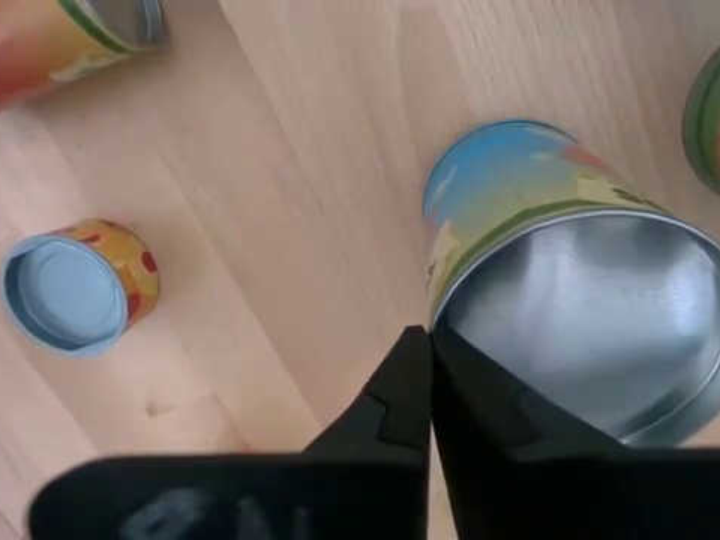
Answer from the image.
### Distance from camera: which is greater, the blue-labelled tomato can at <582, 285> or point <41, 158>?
point <41, 158>

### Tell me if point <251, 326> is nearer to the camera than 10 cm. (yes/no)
no

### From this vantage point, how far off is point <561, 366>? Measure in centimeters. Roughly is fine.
roughly 11 cm

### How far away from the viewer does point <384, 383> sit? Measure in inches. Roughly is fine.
roughly 3 in

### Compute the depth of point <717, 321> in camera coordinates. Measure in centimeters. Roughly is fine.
roughly 10 cm

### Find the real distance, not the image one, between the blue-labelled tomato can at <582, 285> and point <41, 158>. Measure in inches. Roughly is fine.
roughly 11 in

